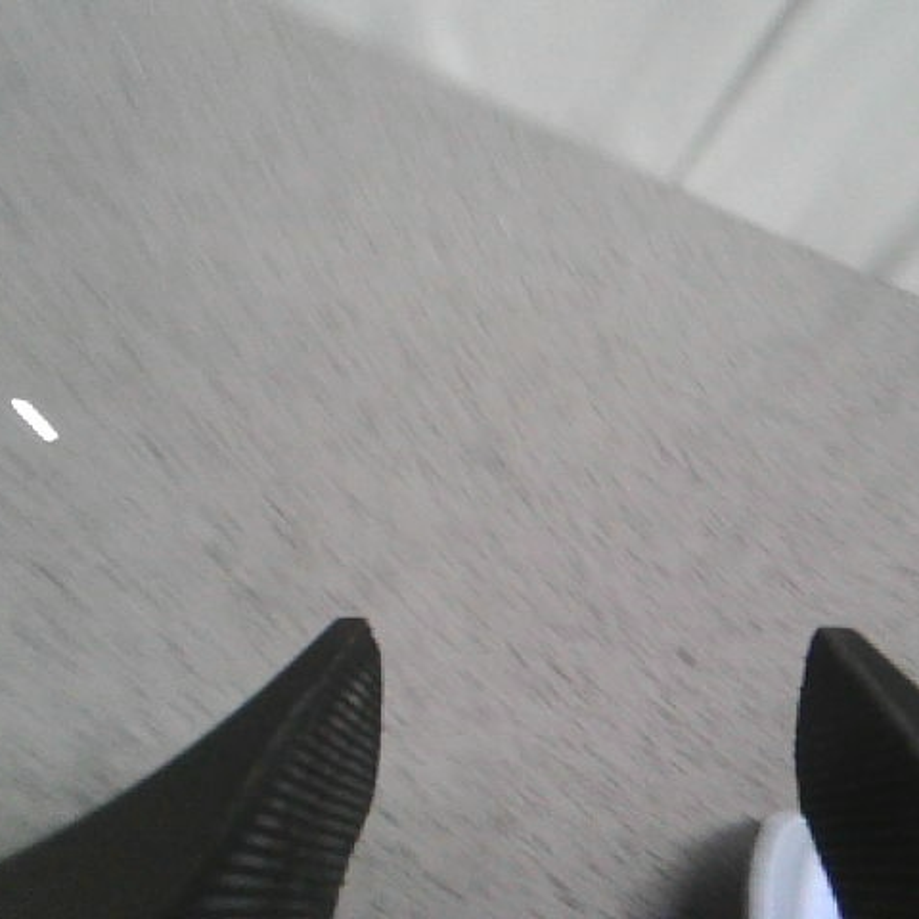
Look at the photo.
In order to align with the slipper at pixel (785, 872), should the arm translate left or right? right
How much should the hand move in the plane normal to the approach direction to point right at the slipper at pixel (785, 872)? right: 0.043 m, down: 0.099 m
